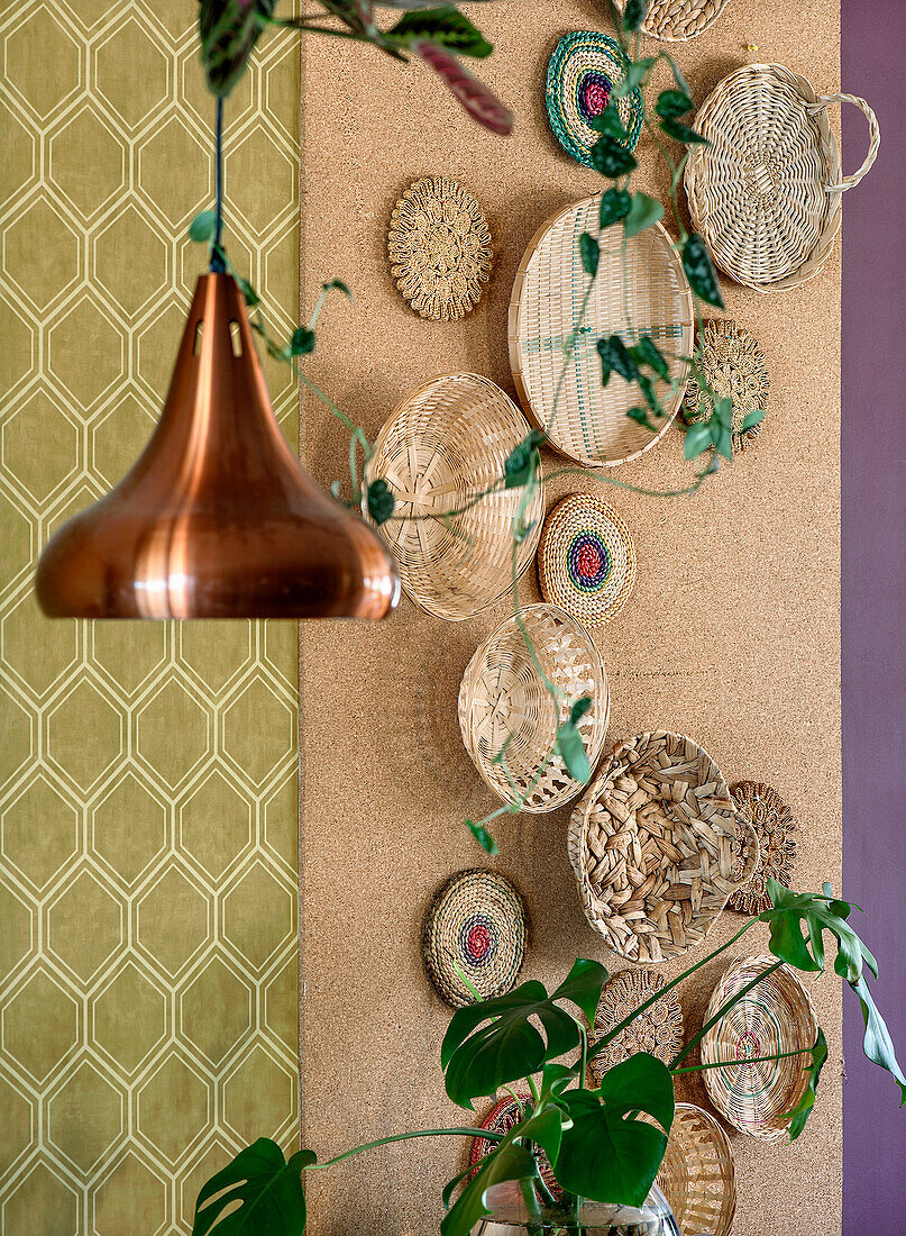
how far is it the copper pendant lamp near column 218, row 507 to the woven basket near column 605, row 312 3.7 feet
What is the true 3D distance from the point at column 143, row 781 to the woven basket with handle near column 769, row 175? 4.3 feet
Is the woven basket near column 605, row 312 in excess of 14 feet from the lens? No
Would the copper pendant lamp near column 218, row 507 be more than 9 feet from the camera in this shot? No
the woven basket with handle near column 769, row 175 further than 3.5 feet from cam Yes
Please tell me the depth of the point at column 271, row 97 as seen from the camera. 7.3 feet
